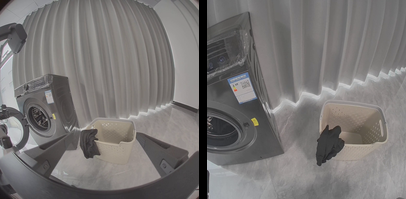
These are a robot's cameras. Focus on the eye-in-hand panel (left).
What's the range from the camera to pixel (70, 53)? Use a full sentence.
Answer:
Pixel (70, 53) lies at roughly 779 mm from the camera.
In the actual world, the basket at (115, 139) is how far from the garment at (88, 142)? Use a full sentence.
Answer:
distance from the basket at (115, 139) to the garment at (88, 142) is roughly 385 mm
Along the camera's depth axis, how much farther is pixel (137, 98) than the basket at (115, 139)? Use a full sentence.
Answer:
Along the optical axis, pixel (137, 98) is offset behind the basket at (115, 139) by 353 mm.
